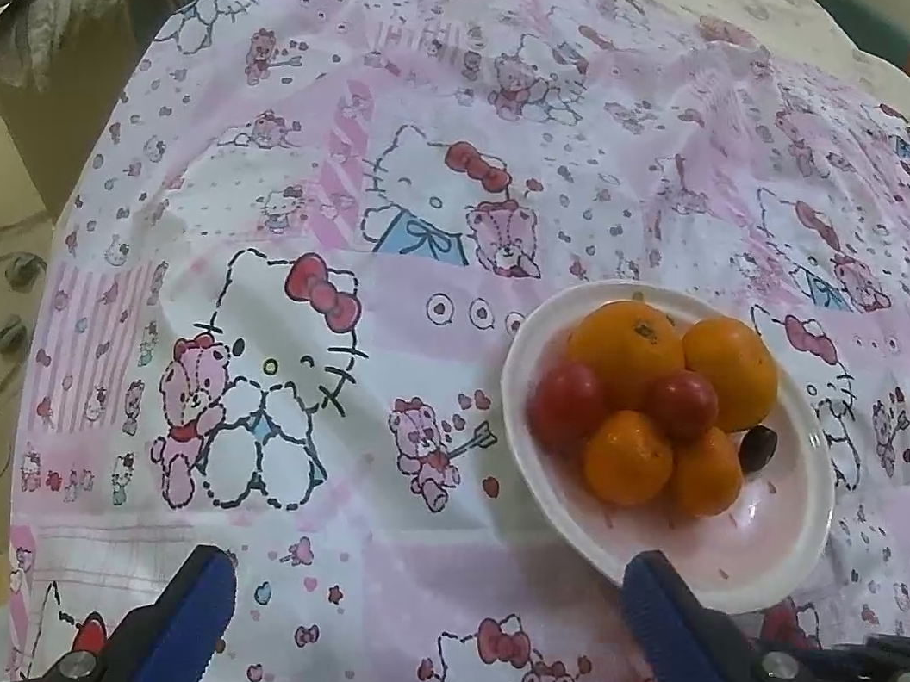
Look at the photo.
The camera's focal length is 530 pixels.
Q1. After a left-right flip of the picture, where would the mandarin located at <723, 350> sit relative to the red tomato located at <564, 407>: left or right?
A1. Left.

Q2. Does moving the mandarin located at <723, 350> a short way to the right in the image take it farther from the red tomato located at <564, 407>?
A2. Yes.

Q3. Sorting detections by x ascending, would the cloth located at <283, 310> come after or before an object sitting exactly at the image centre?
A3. Before.

